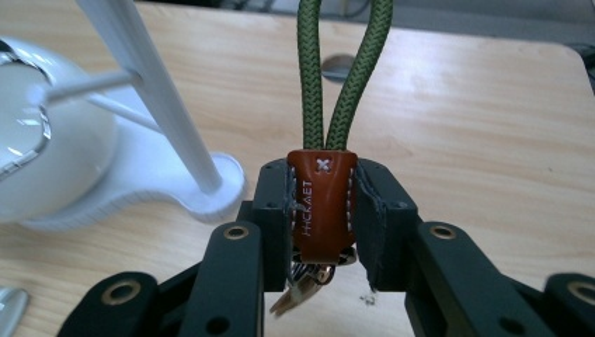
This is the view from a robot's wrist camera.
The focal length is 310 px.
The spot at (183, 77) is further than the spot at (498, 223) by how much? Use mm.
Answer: Estimated 109mm.
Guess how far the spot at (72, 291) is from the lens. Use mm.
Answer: Maybe 229mm.
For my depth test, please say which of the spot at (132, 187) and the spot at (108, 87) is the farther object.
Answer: The more distant is the spot at (132, 187).
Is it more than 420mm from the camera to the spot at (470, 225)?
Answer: nope
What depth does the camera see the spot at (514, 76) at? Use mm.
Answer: Looks like 317mm.
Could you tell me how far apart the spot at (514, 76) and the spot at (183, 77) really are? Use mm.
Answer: Roughly 358mm in a straight line.
